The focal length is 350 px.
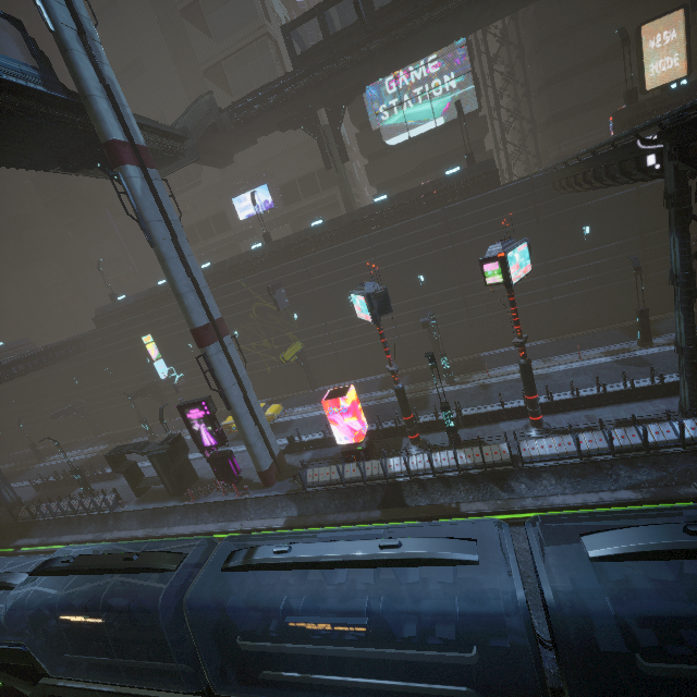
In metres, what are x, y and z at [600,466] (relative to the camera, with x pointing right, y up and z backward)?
(10.61, -4.97, -14.67)

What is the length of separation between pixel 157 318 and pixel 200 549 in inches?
965

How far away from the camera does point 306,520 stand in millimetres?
17594

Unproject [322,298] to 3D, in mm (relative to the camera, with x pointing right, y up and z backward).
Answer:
(-2259, 4374, -30766)

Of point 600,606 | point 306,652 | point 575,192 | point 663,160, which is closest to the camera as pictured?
point 600,606

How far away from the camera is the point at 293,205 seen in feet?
141

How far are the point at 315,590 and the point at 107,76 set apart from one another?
2265 cm

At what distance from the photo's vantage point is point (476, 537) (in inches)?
568

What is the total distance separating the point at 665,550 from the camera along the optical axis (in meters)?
5.91

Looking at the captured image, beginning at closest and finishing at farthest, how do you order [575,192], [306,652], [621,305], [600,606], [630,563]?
[600,606] → [306,652] → [630,563] → [575,192] → [621,305]

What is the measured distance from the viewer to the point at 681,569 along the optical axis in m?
6.66

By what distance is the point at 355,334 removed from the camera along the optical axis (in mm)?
31047

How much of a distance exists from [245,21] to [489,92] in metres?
49.5

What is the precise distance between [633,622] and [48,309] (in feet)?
253

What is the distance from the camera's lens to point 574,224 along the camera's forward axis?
24516mm

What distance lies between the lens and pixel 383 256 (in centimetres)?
2808

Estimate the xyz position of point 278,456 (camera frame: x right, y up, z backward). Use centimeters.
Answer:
(-436, -673, -2164)

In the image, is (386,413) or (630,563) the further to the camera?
(386,413)

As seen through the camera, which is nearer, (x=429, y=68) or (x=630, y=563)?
(x=630, y=563)

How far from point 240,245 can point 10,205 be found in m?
34.7

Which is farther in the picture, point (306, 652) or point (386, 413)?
point (386, 413)

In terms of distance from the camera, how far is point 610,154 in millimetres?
14812

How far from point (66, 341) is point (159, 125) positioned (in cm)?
3068
